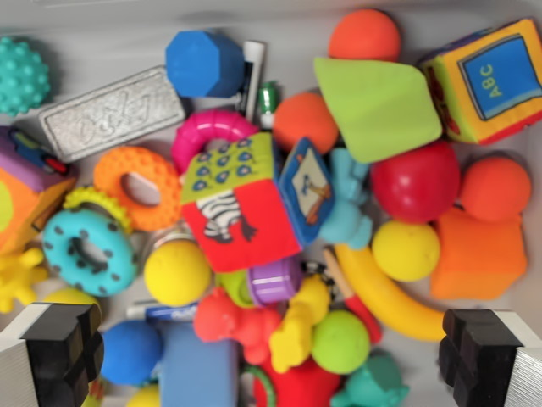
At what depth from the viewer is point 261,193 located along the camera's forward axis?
31.3cm

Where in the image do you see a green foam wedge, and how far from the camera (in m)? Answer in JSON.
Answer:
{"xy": [381, 106], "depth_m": 0.322}

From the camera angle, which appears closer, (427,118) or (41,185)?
(427,118)

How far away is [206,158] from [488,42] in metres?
0.242

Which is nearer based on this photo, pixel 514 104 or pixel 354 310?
pixel 514 104

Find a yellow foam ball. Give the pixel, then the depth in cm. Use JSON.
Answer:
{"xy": [176, 271], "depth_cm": 39.1}

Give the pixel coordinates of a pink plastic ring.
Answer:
(207, 131)

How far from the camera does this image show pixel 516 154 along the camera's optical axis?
423 mm

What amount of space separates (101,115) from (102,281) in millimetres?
159

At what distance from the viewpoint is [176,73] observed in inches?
14.11

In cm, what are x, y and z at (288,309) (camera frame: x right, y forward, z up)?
(1.2, 45.8, -11.2)

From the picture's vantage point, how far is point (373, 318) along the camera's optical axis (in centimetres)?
46.1

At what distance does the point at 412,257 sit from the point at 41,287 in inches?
14.96

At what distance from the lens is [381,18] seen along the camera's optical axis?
356 millimetres

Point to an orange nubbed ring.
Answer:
(136,186)

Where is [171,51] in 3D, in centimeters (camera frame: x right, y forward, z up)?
(-8.7, 35.7, 12.6)

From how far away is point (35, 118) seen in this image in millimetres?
409

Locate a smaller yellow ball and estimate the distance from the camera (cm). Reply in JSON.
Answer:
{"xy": [406, 249], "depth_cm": 40.6}

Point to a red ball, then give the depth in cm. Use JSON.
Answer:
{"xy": [417, 183], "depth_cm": 37.0}

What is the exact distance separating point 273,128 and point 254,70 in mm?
54

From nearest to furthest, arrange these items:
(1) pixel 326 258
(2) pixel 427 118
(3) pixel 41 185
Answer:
1. (2) pixel 427 118
2. (3) pixel 41 185
3. (1) pixel 326 258

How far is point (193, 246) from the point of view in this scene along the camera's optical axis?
408 millimetres

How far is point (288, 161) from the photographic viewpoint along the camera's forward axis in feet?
1.080
